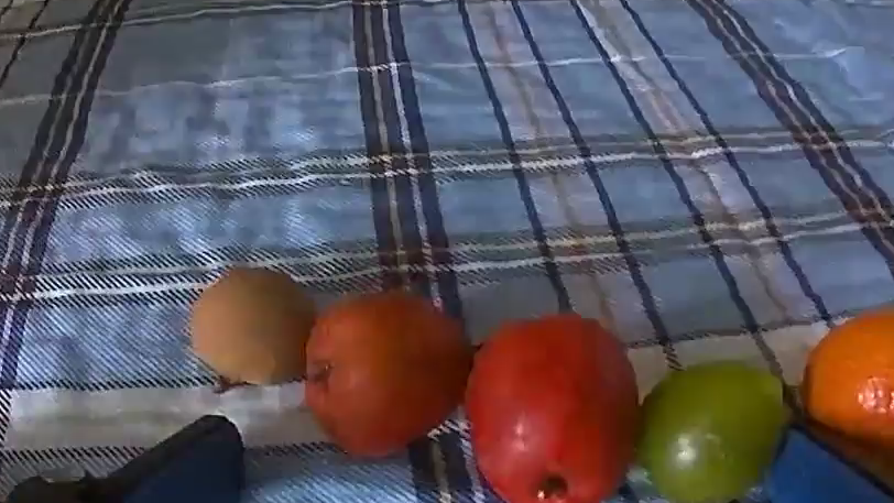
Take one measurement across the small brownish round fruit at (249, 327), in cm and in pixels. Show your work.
Actual size ~ 2.3 cm
Endpoints: (238, 381), (262, 270)
Size in pixels = sqrt((262 - 238)**2 + (381 - 270)**2) = 114 px
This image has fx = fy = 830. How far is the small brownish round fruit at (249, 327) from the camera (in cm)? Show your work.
Distance = focal length * actual size / size in pixels = 830 * 2.3 / 114 = 16.7 cm
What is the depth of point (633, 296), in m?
0.19
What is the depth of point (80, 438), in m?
0.15
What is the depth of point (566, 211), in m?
0.21
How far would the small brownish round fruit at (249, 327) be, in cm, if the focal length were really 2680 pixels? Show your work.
Distance = focal length * actual size / size in pixels = 2680 * 2.3 / 114 = 54.1 cm
